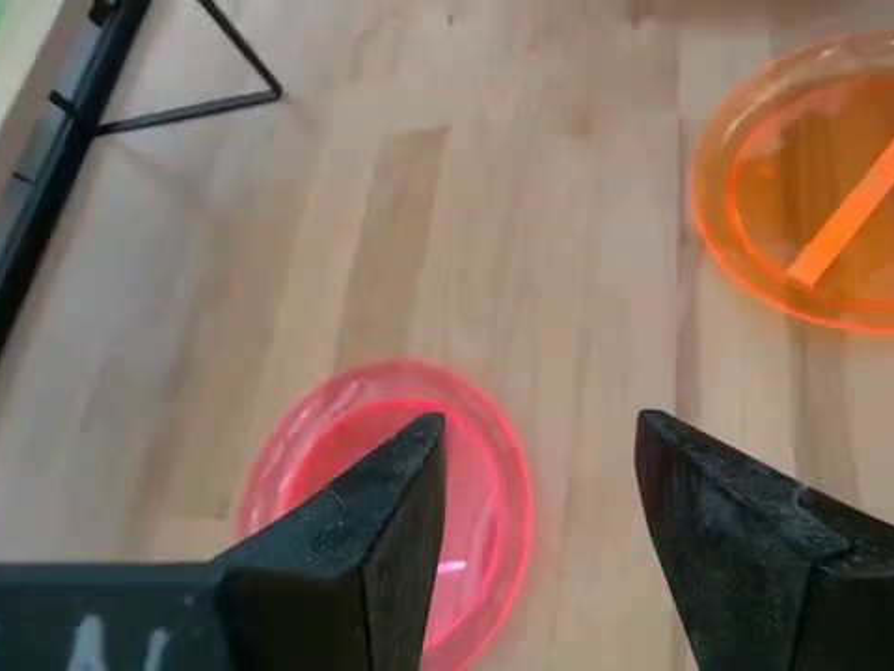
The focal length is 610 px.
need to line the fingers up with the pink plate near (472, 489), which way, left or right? left
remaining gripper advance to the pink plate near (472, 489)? 14.6cm
